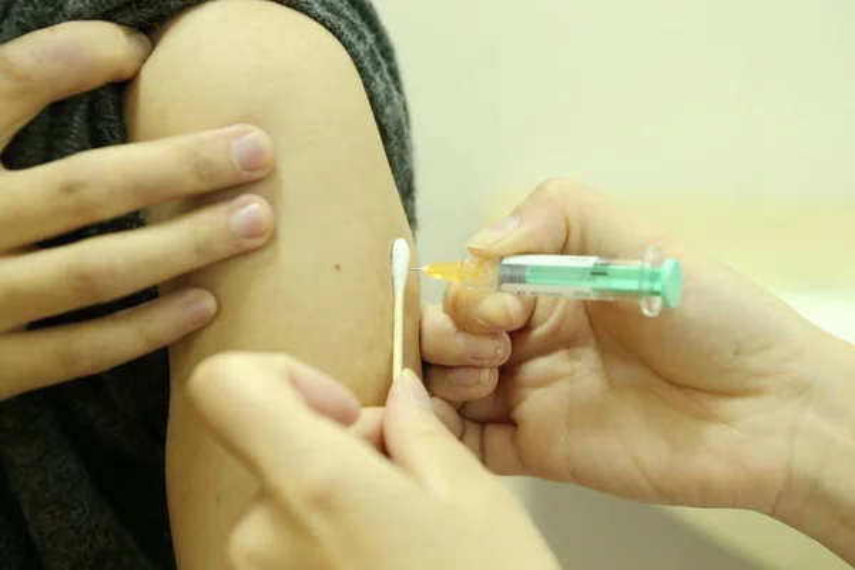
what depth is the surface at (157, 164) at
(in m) Roughly 0.453 metres.
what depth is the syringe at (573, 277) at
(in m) Roughly 0.465 metres.
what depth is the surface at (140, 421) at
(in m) Roughly 0.529 metres.
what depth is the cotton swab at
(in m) Roughly 0.487 metres.
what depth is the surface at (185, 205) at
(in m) Roughly 0.476 metres.
